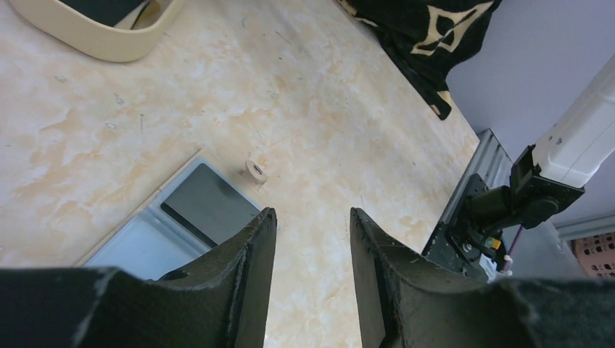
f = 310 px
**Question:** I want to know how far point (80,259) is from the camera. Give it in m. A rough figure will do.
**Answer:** The depth is 0.20 meters.

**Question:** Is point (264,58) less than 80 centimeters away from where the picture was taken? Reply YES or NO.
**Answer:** YES.

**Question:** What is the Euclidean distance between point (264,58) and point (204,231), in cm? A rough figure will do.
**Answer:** roughly 22 centimeters

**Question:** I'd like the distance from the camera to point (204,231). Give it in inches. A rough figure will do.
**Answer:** Point (204,231) sits about 10 inches away.

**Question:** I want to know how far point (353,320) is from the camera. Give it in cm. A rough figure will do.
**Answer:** Maybe 30 centimeters.

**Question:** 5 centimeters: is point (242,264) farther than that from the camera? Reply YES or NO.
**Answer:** YES.

